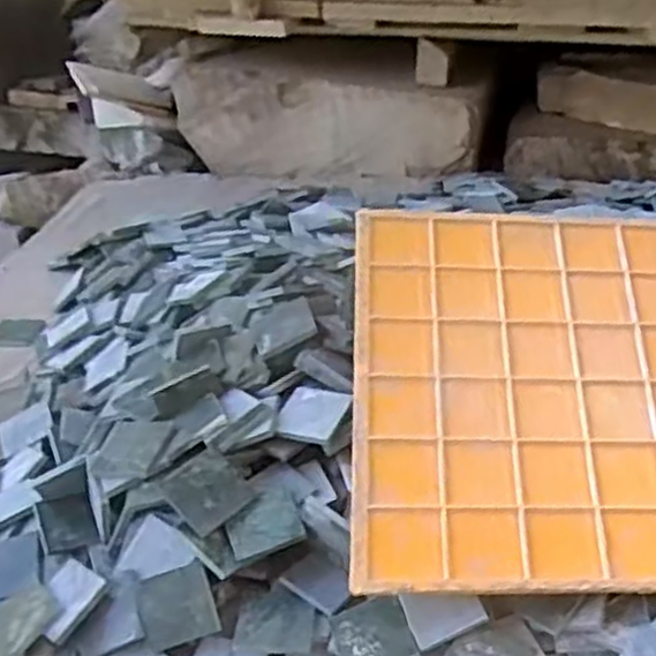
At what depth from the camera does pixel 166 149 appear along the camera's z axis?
1.474 metres

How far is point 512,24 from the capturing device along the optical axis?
1.123 m

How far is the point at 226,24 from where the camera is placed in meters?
1.170

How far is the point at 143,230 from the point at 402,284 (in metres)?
0.526

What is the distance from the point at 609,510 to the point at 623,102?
2.787 ft

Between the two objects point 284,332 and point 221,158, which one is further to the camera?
point 221,158

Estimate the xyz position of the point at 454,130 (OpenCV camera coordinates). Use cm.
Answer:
(18.4, -27.6, 119.7)

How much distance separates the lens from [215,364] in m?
0.647

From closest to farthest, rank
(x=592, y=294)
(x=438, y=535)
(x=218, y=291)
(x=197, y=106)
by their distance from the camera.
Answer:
1. (x=438, y=535)
2. (x=592, y=294)
3. (x=218, y=291)
4. (x=197, y=106)

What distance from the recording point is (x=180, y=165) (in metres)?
1.458

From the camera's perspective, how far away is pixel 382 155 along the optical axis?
4.083 ft

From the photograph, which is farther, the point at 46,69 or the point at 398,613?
the point at 46,69

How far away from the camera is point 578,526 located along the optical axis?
0.510m

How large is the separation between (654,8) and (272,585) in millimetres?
838

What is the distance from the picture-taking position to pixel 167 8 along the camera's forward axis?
4.066 ft

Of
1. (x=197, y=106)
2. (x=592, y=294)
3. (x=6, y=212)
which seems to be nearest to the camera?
(x=592, y=294)

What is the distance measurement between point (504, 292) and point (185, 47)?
3.528ft

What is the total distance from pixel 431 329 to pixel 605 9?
2.157ft

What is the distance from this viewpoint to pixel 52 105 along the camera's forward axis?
1552mm

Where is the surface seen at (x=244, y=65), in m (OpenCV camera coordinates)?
(-0.110, -0.365, 1.247)

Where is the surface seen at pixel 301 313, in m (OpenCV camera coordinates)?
(-0.019, -0.010, 0.659)

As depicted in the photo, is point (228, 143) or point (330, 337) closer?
point (330, 337)

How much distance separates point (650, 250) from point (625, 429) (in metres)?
0.168
